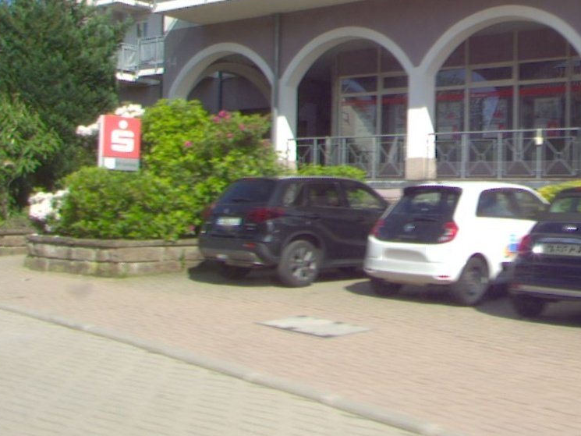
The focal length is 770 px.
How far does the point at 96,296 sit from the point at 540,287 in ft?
20.1

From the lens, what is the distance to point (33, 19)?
20502mm

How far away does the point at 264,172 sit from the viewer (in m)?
14.4

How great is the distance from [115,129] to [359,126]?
7.40 metres

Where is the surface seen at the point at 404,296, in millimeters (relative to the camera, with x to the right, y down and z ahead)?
(1547, 1032, 10390)

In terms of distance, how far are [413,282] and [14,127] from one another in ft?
41.2

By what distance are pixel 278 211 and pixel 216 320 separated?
2.55 metres

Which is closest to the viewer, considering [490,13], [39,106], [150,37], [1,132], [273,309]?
[273,309]

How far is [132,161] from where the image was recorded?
581 inches

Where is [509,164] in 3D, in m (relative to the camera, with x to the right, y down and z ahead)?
(4.90, -1.13, 16.66)

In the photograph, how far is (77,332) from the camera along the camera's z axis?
28.5ft

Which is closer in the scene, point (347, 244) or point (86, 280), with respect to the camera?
point (347, 244)

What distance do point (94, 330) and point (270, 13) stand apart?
1178 cm

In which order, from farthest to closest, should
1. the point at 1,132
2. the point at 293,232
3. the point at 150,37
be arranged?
1. the point at 150,37
2. the point at 1,132
3. the point at 293,232

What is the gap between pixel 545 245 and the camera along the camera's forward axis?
7911 millimetres

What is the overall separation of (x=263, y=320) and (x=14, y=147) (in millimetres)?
11852

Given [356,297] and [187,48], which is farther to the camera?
[187,48]

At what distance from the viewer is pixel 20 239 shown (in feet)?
57.9

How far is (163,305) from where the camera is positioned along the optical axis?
407 inches

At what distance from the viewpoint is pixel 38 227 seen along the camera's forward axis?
15.4 metres

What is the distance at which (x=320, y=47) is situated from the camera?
58.7ft

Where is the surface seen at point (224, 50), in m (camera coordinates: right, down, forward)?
(-1.59, -4.09, 20.03)

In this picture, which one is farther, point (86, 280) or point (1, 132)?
point (1, 132)
